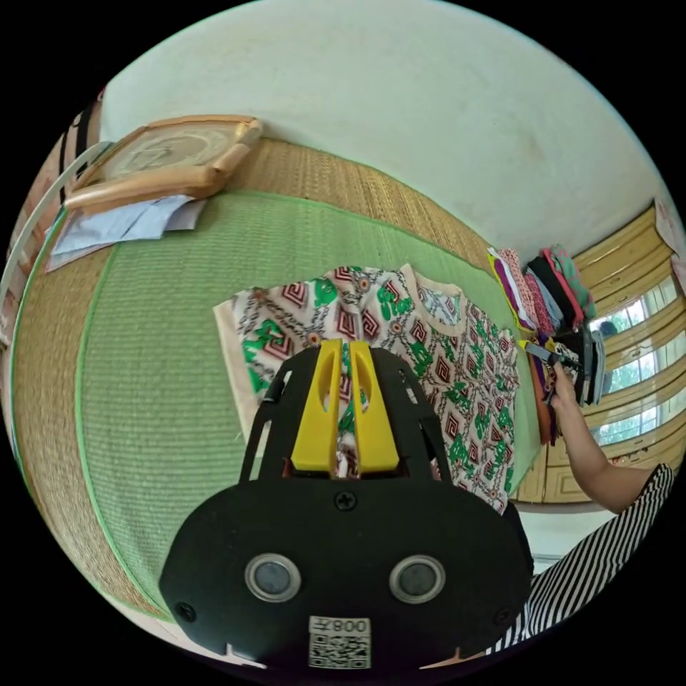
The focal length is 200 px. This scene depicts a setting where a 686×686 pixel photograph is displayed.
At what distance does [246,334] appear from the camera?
23.1cm

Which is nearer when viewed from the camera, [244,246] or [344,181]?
[244,246]

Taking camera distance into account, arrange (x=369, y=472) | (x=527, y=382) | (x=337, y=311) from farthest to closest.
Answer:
(x=527, y=382) → (x=337, y=311) → (x=369, y=472)

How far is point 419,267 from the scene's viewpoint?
0.45m

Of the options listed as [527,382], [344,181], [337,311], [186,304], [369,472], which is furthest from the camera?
[527,382]

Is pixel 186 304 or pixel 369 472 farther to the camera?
pixel 186 304

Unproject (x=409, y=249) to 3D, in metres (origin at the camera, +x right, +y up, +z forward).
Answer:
(0.152, 0.249, 0.453)

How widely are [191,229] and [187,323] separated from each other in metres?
0.16

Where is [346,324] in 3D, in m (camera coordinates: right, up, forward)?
(-0.003, 0.036, 0.293)

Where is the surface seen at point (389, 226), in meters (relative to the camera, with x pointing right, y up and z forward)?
(0.105, 0.309, 0.446)

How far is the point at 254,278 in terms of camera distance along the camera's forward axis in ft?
0.84

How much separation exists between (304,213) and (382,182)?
408 millimetres

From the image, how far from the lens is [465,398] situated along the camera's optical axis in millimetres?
388

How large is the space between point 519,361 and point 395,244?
0.69m

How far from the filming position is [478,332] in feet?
1.64

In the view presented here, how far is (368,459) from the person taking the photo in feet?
0.21

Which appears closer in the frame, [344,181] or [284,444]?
[284,444]

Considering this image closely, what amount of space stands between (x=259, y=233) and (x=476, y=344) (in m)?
0.56

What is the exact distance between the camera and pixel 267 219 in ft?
0.96

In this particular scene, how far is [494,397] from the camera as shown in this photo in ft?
1.49

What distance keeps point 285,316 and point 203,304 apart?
11.3 cm

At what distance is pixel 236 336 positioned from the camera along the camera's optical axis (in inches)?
8.88

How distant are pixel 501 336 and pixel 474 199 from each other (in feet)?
2.26
